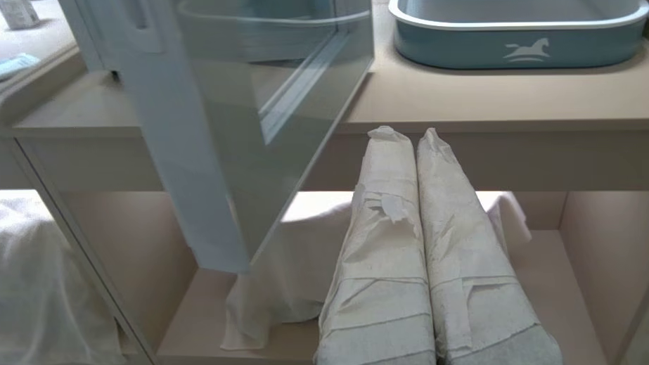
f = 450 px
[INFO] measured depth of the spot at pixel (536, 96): 506 mm
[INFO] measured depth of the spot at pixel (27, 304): 922 mm
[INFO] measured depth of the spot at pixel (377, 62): 624 mm
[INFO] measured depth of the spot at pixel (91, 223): 722 mm
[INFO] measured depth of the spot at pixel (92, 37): 626 mm
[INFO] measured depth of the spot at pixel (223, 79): 258 mm
